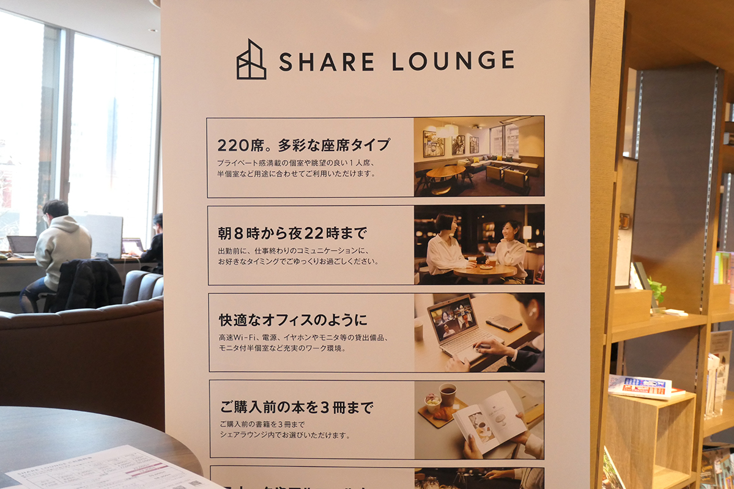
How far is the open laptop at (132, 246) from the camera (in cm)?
779.9
